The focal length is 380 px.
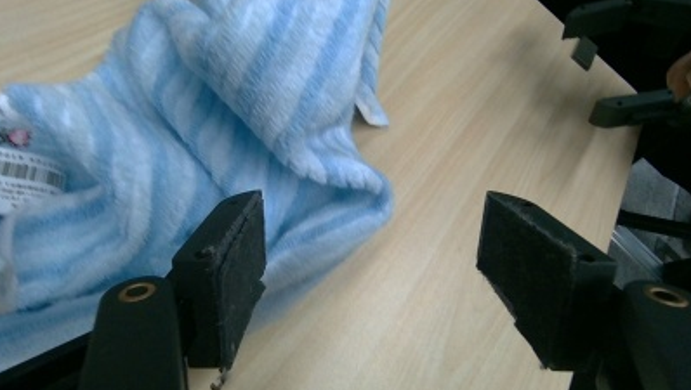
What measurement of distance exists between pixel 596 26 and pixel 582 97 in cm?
7.6

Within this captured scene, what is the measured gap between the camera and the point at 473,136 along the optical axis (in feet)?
0.864

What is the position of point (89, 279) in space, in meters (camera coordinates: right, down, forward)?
(-0.090, 0.030, 0.130)

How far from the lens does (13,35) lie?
0.171m

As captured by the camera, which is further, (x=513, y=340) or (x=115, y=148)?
(x=513, y=340)

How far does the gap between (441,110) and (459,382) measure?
17.0cm

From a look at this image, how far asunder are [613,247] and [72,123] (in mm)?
1577

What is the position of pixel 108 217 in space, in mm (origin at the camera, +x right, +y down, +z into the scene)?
(-89, 8, 139)

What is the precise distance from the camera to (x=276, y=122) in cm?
12.8

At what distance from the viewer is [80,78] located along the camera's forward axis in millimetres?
174

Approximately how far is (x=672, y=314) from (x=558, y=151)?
0.267 m

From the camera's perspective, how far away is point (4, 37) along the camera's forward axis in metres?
0.170

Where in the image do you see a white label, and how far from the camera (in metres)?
(11, 170), 0.131 metres

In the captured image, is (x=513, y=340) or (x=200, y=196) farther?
(x=513, y=340)

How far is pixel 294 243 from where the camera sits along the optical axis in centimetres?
14.1

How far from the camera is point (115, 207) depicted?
0.422 feet

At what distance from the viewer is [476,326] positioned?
0.203 metres

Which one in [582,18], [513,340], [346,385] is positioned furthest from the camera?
[582,18]
